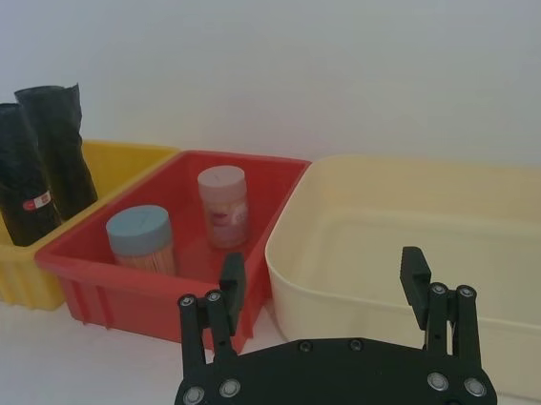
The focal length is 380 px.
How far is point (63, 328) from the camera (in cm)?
31.2
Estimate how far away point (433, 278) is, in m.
0.37
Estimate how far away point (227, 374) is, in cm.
10.4
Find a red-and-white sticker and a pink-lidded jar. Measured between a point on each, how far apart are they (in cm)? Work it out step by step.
Red-and-white sticker: at (39, 202), depth ~ 35.4 cm
Pink-lidded jar: at (223, 191), depth ~ 37.3 cm
Gap in the image plane ~ 17.3 cm
Depth gap = 37.3 - 35.4 = 1.9 cm
Straight-line distance = sqrt(gap in the image plane**2 + depth gap**2) = sqrt(17.3**2 + 1.9**2) = 17.4 cm
